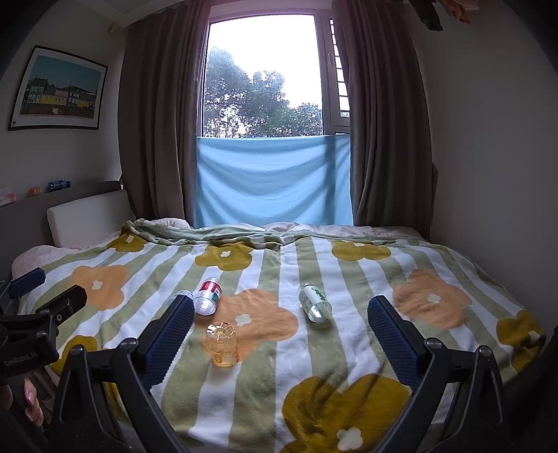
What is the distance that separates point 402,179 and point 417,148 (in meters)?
0.24

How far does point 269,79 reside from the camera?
3.868ft

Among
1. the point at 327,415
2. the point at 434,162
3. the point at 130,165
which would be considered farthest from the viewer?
the point at 130,165

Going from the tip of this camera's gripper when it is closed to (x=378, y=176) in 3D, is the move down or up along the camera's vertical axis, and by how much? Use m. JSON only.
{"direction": "up", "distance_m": 0.408}

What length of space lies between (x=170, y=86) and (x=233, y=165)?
2.335 ft

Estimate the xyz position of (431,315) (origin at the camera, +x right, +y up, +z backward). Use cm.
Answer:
(40.7, -20.8, -43.8)

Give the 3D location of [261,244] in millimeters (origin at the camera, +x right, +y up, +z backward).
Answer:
(-75, -27, -925)

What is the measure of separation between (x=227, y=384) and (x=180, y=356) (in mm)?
130

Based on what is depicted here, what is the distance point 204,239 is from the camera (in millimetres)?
987

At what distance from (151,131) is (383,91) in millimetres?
1465

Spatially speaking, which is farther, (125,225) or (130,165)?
(130,165)

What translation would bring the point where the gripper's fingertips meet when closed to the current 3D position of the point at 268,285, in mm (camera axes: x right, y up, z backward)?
(-36, -115, -547)

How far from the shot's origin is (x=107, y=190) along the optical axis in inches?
40.58

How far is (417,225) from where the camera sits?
1207 mm

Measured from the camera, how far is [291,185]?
136.7cm

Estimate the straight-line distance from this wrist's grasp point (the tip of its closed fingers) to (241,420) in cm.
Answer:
29.3

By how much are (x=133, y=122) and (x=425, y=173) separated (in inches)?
76.49

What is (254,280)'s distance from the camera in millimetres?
702

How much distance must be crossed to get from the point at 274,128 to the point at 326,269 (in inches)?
41.13

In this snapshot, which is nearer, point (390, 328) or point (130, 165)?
point (390, 328)

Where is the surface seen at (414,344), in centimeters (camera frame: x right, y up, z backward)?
(5.3, -4.2, -6.5)

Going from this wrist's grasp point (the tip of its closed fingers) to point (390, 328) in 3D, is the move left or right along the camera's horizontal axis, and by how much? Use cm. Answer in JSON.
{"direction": "right", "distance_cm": 4.9}

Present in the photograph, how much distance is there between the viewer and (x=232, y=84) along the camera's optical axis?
1.19 meters

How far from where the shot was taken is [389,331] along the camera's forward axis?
8.2 centimetres

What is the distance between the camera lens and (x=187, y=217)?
51.93 inches

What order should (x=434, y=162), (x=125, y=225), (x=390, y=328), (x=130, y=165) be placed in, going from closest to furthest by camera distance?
(x=390, y=328) → (x=125, y=225) → (x=434, y=162) → (x=130, y=165)

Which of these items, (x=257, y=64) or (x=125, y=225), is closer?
(x=125, y=225)
